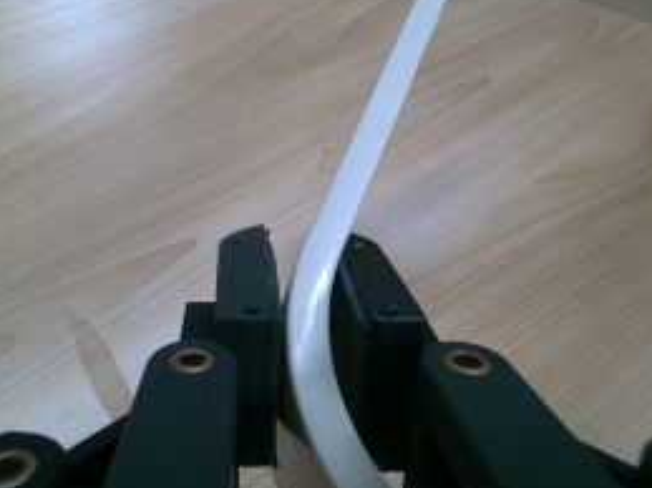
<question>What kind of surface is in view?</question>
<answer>A light wood-grain surface</answer>
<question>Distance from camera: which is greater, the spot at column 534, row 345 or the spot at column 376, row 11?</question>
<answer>the spot at column 376, row 11</answer>
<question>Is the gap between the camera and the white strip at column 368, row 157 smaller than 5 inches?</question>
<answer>yes</answer>
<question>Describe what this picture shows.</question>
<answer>A curved, glossy white strip runs between the two black jaws of a gripper, above a surface with a pale wood-grain pattern.</answer>
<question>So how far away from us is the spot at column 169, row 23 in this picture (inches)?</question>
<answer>10 inches</answer>
